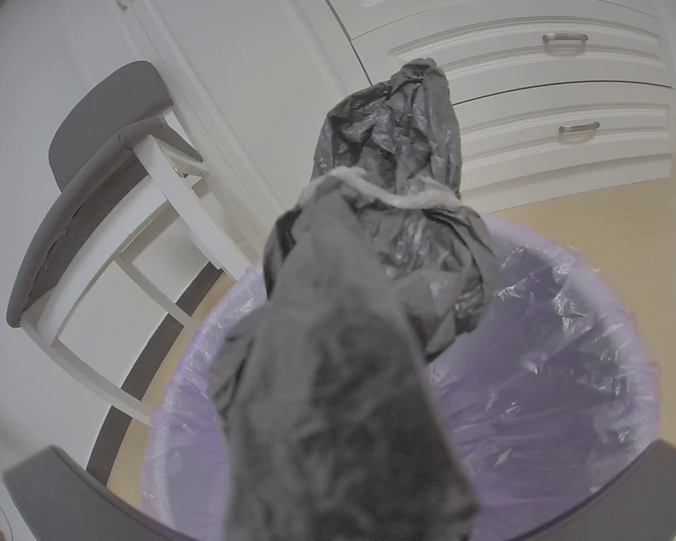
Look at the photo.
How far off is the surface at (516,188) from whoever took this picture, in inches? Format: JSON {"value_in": 15.5}
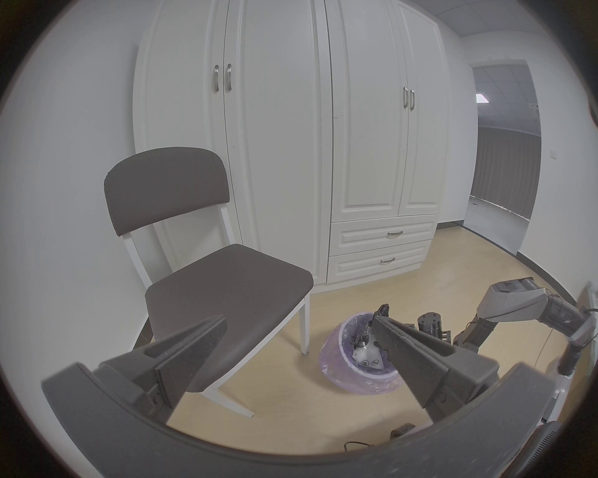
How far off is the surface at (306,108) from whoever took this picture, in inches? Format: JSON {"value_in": 19.5}
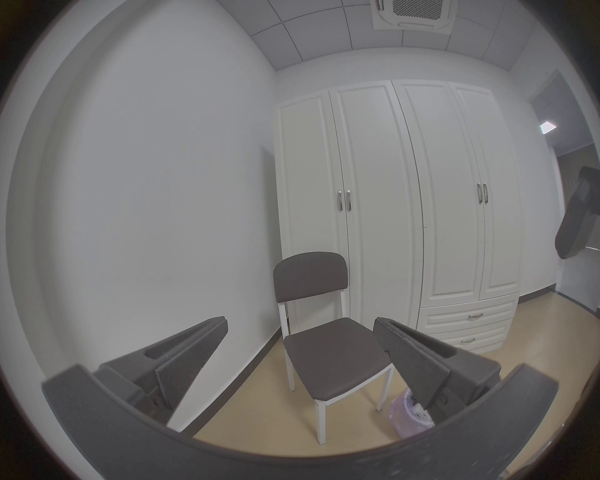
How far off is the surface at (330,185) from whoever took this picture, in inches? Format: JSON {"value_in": 33.5}
